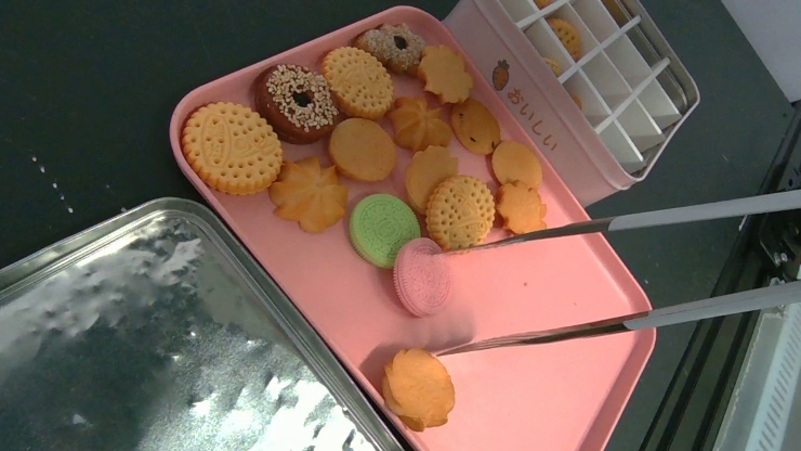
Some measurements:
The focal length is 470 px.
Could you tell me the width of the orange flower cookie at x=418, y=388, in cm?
4.1 centimeters
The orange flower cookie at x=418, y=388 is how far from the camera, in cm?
23.4 centimeters
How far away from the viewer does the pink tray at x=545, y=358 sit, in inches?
11.9 inches
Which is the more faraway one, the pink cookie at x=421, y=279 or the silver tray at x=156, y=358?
The pink cookie
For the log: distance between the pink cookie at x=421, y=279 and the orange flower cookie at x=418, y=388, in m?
0.060 meters
